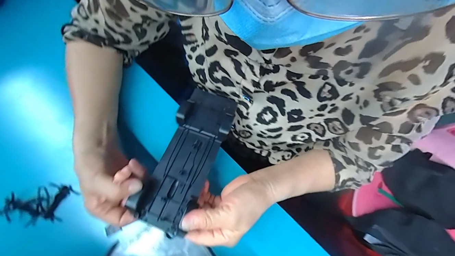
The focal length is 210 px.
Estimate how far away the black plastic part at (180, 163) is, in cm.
28.0
